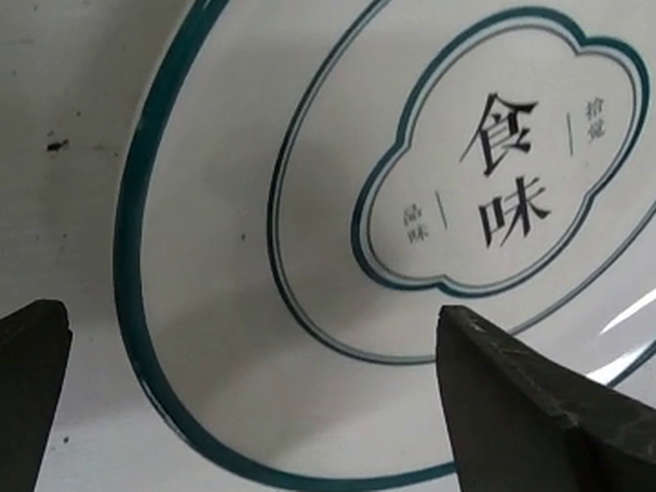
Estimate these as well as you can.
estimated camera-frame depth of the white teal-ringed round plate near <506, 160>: 17.8cm.
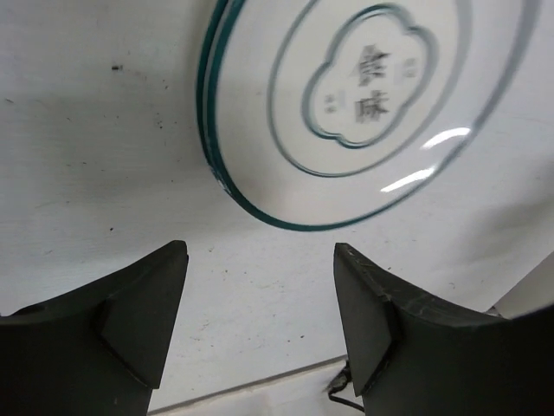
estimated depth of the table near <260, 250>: 26.3cm.
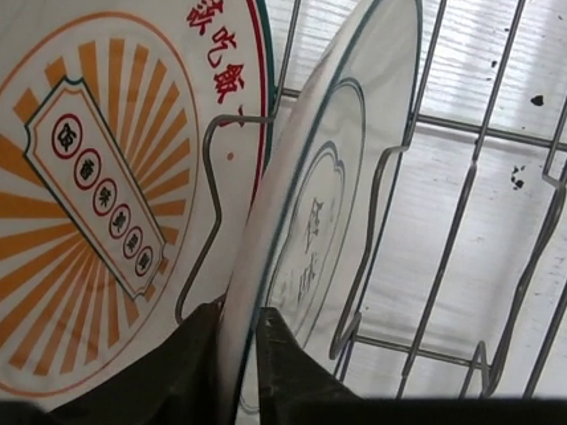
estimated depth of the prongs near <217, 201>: 21.9cm.
